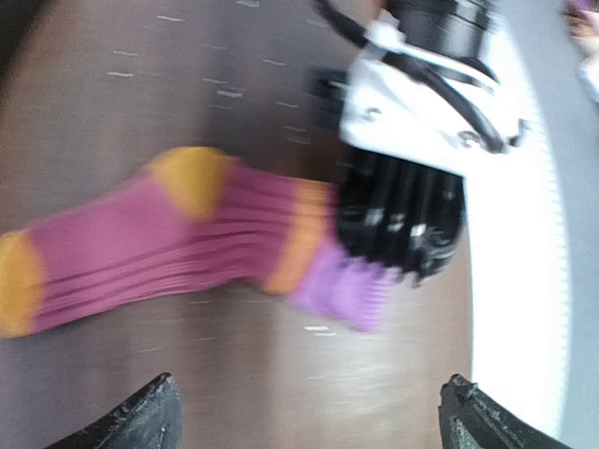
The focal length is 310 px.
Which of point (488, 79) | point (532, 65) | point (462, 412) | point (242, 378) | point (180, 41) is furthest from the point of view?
point (532, 65)

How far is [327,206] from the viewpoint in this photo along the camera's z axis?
0.651 ft

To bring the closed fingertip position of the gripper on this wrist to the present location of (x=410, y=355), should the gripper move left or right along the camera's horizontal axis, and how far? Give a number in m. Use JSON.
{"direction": "right", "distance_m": 0.070}

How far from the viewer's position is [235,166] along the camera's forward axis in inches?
7.62

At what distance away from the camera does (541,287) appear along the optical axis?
228 mm

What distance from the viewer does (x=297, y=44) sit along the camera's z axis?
226 mm

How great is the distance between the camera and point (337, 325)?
0.635ft

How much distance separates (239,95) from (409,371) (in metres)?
0.229

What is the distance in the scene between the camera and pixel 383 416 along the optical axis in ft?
0.617

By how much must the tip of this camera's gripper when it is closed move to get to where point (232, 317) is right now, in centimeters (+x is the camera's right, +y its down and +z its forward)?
(-4.6, -0.3, 8.9)

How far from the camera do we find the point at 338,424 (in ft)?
0.596

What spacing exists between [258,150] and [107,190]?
107 mm

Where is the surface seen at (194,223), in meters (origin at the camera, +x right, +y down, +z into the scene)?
(-0.069, -0.007, 0.183)

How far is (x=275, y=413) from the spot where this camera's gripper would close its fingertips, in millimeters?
105

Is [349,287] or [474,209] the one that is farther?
[474,209]

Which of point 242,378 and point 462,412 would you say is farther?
point 242,378

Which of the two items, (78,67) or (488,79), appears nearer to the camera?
(488,79)

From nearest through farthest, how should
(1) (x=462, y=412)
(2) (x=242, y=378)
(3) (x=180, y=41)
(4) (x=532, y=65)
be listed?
(1) (x=462, y=412) → (2) (x=242, y=378) → (3) (x=180, y=41) → (4) (x=532, y=65)

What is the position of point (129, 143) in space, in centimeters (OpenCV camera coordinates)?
(-12.2, -6.2, 18.7)

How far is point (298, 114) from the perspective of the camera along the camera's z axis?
0.214 meters

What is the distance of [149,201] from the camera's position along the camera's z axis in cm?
18.1

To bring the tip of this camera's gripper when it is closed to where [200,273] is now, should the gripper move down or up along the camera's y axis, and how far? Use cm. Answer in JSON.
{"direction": "up", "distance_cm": 2.9}

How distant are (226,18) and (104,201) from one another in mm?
179

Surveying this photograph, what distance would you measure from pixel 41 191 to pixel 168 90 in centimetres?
11.9

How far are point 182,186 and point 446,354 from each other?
216mm

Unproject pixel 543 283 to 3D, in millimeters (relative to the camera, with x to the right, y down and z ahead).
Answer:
(214, 45, 229)

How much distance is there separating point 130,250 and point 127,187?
0.138ft
